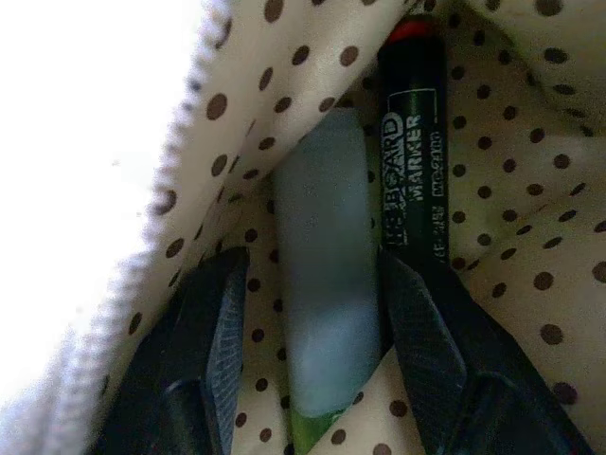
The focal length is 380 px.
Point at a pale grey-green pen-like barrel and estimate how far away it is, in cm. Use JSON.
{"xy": [326, 285], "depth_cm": 9.8}
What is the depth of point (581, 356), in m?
0.068
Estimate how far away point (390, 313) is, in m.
0.095
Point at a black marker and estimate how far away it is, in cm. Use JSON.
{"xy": [412, 142], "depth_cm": 10.6}
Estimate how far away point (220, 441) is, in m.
0.066
